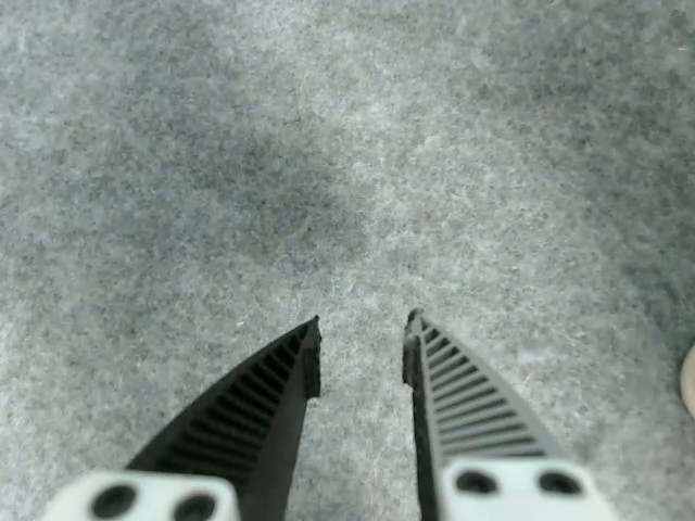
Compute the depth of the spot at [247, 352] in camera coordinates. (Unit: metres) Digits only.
0.173

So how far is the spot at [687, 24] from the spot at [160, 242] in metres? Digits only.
0.194

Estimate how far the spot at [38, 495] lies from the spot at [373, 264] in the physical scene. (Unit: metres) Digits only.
0.148

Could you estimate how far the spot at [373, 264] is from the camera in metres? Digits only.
0.169

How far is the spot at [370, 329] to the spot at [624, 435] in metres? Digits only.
0.088

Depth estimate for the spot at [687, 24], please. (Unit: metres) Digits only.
0.160

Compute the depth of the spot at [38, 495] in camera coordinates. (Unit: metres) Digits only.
0.178

